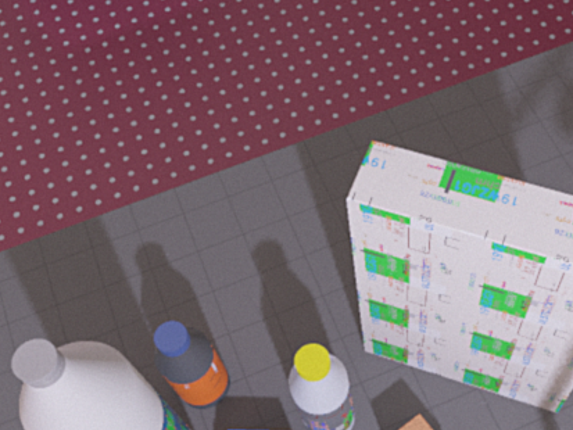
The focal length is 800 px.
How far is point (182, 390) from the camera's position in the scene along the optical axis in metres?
0.79

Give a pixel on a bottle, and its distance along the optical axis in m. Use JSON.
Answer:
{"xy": [107, 420], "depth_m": 0.591}

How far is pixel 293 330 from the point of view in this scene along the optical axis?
87.0 cm

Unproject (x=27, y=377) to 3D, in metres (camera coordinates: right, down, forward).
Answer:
(-0.171, 0.109, 0.543)

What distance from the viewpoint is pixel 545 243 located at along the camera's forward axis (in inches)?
21.24

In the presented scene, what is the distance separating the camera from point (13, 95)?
2.34 metres

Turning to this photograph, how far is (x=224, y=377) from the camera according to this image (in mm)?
821

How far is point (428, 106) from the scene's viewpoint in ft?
3.28

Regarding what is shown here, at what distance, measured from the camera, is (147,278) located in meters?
0.93

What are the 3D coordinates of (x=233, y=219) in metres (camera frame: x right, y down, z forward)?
(-0.061, 0.007, 0.951)

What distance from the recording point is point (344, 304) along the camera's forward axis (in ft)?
2.88
